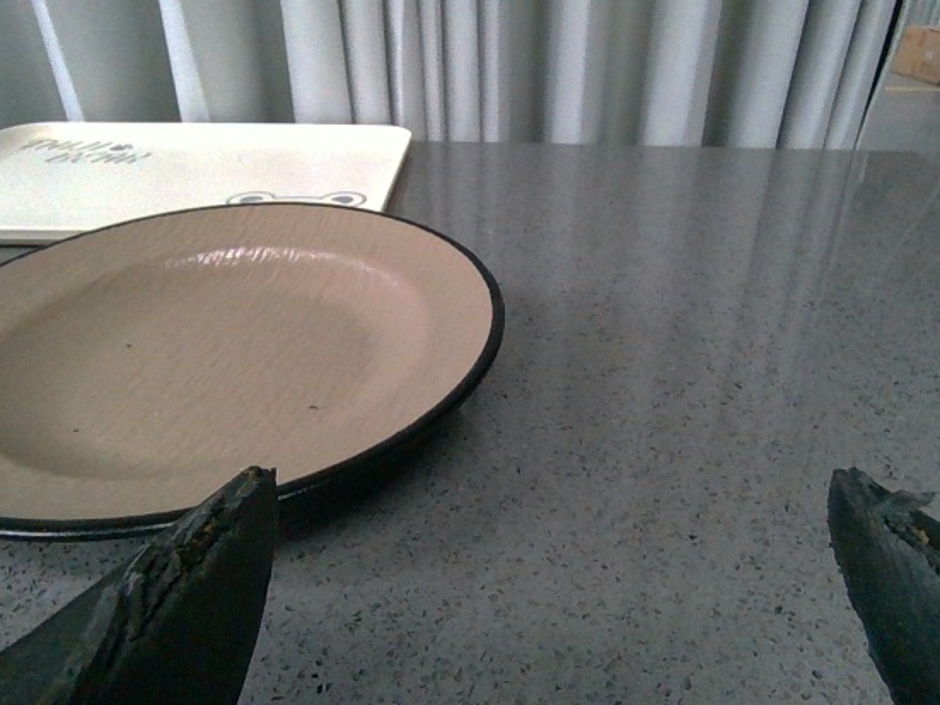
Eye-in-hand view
How close are the fingertips to the plate at (150, 357), distance-wise? Roughly is fine. Tell me briefly.
=> That's about 242 mm.
